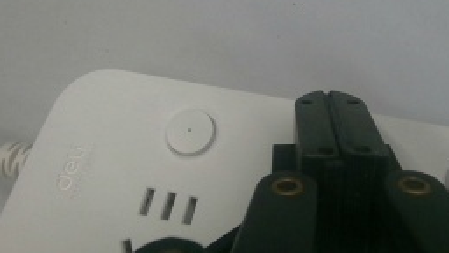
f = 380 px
Interpolating halfway from the power strip toward the switch button at (192, 129), is the new point to the left or right of where you started? Answer: Right
With the camera turning leftward, would whatever is at the centre of the current view leave the shot earlier or later than the power strip? Answer: Earlier
